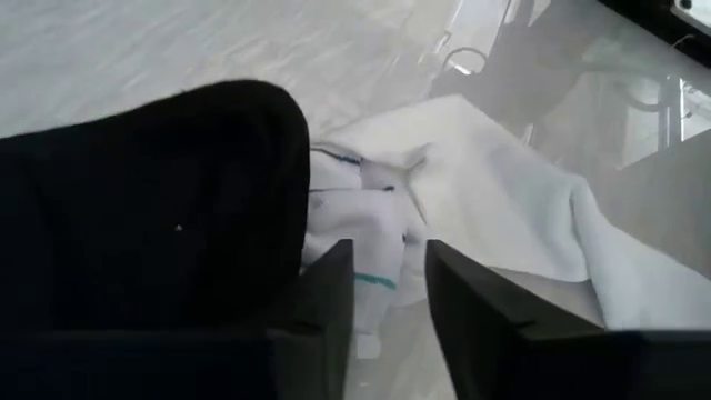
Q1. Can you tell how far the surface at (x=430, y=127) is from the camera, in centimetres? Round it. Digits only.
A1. 19

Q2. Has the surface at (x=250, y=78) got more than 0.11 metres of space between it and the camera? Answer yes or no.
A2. yes

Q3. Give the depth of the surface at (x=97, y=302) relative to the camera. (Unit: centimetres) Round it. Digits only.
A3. 12

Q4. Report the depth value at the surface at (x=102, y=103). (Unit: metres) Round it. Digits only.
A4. 0.16

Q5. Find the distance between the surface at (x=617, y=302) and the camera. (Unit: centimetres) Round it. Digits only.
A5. 18

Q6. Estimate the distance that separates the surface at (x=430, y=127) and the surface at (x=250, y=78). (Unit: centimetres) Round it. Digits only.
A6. 10

